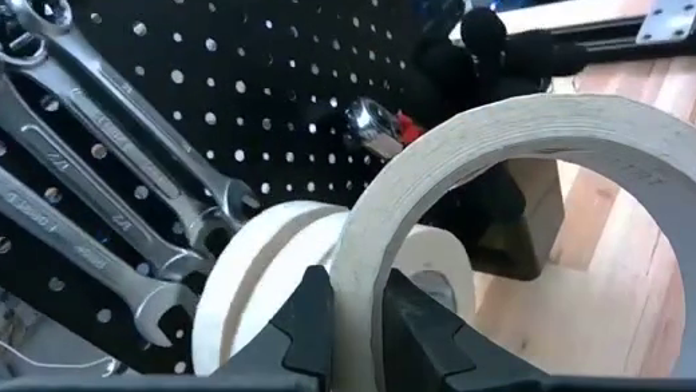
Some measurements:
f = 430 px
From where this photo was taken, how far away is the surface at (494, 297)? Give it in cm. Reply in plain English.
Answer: I'd say 43.3 centimetres.
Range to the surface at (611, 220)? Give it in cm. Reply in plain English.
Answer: Looks like 43.9 centimetres.
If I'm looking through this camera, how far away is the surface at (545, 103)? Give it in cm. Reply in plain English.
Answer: The depth is 10.0 centimetres.
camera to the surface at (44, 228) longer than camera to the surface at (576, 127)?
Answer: yes
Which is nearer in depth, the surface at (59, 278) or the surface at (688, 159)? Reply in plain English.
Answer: The surface at (688, 159).
